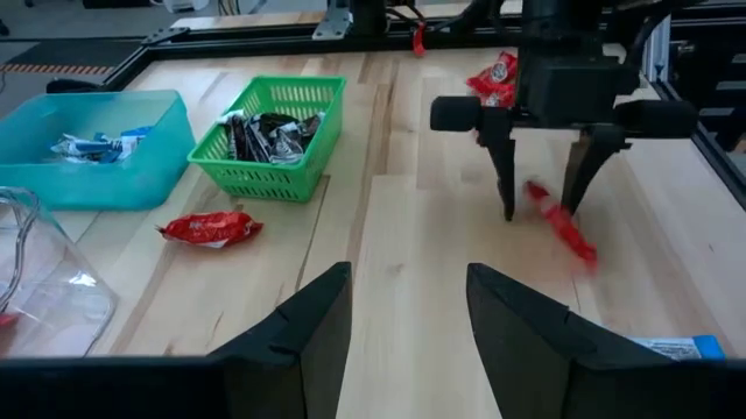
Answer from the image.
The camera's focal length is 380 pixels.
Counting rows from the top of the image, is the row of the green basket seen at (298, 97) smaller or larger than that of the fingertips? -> Smaller
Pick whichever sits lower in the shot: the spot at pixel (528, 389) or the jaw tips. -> The spot at pixel (528, 389)
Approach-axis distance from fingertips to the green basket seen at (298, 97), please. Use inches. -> Approx. 13.9 inches
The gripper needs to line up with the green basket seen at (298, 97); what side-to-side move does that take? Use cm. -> Left 10.0 centimetres
